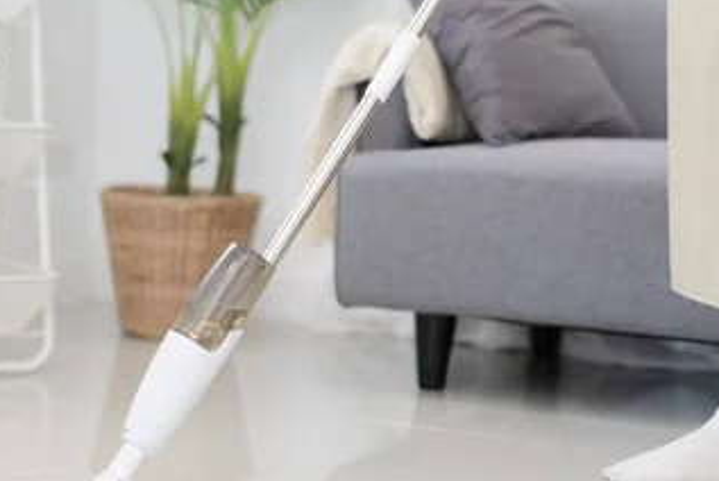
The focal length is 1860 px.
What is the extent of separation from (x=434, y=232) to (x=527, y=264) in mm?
159

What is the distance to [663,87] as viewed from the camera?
320 centimetres

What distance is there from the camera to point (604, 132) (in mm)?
3066

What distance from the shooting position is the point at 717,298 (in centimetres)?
219

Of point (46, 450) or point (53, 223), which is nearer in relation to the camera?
point (46, 450)

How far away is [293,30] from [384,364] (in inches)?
32.9

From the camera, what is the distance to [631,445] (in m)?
2.52

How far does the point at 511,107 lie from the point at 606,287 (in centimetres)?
40

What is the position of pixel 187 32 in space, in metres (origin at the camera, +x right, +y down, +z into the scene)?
(-0.36, -0.43, 3.85)

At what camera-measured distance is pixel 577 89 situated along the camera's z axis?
120 inches

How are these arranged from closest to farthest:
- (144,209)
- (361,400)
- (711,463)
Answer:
(711,463)
(361,400)
(144,209)

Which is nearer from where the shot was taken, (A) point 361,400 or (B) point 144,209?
(A) point 361,400

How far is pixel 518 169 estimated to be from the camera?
2757mm

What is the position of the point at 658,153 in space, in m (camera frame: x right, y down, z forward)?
(0.45, -0.13, 2.75)

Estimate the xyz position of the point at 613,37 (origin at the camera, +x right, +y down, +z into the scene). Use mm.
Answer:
(443, -354, 3225)

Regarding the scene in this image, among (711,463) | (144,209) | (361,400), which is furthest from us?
(144,209)

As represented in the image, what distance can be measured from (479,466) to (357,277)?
645 mm

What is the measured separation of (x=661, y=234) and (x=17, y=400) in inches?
37.7

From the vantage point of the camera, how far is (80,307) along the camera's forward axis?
12.5 feet

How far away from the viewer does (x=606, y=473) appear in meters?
2.26

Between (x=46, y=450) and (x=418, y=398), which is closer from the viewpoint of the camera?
(x=46, y=450)

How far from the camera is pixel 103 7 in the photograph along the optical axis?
12.8 ft

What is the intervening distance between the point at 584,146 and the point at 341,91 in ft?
1.39
